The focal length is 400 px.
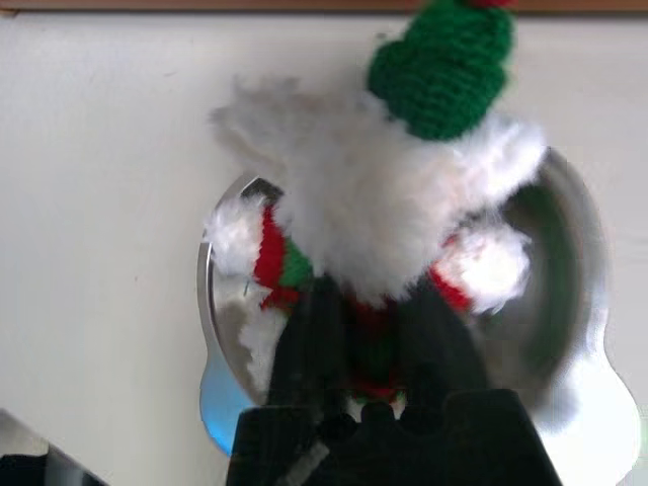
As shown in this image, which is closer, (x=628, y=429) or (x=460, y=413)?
(x=460, y=413)

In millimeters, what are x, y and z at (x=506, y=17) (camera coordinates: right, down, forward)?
(40, -49, 86)

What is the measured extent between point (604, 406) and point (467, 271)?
5.4cm

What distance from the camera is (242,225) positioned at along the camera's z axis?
0.419 feet

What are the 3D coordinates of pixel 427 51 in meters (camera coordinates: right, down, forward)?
(0.022, -0.040, 0.083)

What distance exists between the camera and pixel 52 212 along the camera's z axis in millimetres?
238

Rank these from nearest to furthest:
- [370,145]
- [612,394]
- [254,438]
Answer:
1. [254,438]
2. [370,145]
3. [612,394]

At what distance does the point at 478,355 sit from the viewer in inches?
2.90

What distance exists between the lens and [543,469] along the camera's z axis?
0.180 feet

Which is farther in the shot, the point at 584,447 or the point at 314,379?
the point at 584,447

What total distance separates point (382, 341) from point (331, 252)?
2.2cm

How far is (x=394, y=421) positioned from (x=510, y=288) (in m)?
0.070

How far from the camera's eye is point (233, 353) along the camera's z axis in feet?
0.451

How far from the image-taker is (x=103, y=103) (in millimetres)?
239

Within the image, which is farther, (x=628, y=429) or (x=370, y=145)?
(x=628, y=429)

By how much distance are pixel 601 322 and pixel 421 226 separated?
0.282ft

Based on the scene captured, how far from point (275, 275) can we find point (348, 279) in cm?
4.2

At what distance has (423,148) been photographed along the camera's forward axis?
0.267 feet

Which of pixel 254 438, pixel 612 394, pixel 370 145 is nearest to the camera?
pixel 254 438

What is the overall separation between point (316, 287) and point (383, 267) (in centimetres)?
1.5

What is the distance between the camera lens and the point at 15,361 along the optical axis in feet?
0.723

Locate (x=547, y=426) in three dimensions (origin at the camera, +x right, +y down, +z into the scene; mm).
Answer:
(61, 50, 107)

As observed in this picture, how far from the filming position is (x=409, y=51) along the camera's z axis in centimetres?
8.6
